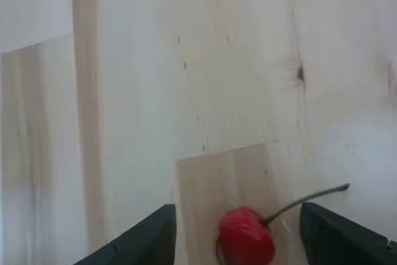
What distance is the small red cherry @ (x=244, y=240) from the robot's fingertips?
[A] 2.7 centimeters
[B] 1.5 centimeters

B

